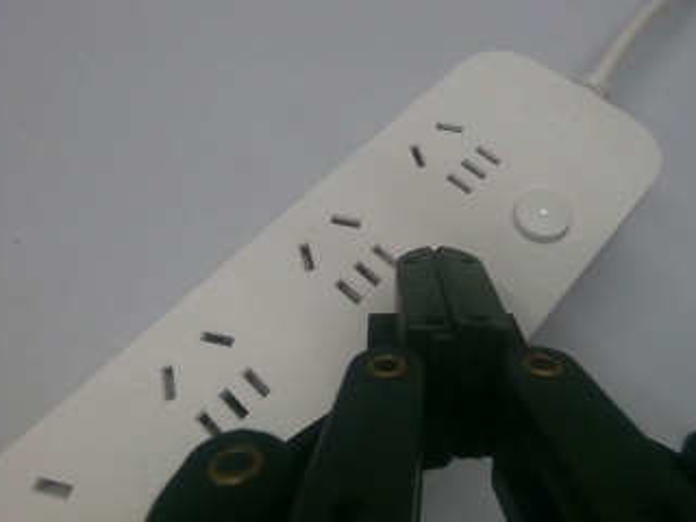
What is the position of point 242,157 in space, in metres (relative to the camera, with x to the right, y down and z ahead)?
(-0.037, -0.037, 0.173)

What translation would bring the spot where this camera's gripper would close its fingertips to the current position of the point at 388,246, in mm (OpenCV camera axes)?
(-7, -10, 7)

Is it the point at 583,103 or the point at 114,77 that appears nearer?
the point at 583,103

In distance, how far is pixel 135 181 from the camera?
171 mm

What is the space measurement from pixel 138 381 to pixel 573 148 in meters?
0.125

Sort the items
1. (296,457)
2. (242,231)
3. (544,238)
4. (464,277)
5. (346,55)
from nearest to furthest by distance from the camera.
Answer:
(296,457)
(464,277)
(544,238)
(242,231)
(346,55)

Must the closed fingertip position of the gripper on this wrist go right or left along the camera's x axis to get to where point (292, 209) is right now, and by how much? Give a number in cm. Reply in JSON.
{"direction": "left", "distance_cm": 3.1}

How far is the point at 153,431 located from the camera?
0.103 metres

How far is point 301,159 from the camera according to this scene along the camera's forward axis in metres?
0.171

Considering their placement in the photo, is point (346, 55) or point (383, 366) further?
point (346, 55)

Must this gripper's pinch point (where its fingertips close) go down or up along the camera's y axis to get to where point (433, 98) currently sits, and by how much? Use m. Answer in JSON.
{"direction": "up", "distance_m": 0.054}

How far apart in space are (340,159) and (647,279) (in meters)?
0.109

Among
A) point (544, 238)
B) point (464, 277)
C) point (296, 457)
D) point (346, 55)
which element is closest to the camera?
point (296, 457)

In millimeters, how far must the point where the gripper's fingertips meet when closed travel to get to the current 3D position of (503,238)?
26

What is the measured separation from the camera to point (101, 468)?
0.101 metres

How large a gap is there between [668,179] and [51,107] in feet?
0.756

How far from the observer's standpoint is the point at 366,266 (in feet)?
0.381

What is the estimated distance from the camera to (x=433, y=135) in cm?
13.2

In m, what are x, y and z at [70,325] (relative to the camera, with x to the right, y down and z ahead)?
(-0.084, 0.019, 0.149)

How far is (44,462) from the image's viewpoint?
0.102 metres

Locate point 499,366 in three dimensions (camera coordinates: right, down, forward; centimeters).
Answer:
(2.3, 1.6, 7.0)

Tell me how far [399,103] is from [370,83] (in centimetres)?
1.5

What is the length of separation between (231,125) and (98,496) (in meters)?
0.128

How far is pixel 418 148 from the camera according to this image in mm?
131

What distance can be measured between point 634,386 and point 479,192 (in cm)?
7.2

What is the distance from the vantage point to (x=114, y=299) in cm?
15.2

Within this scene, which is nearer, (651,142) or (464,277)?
(464,277)
